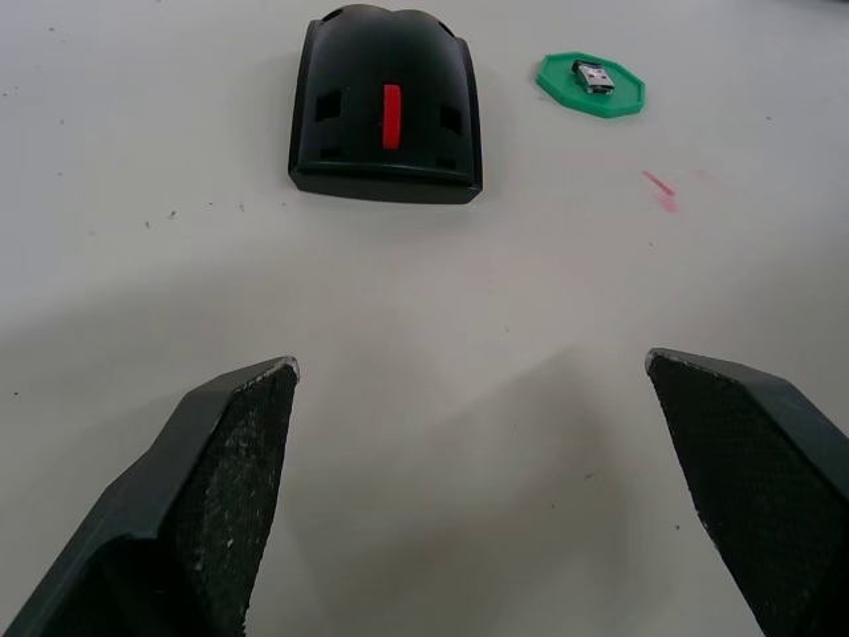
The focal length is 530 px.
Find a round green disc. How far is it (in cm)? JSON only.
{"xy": [555, 78], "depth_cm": 21.4}
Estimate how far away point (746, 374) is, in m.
0.078
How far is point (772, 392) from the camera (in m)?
0.073
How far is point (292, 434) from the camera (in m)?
0.109
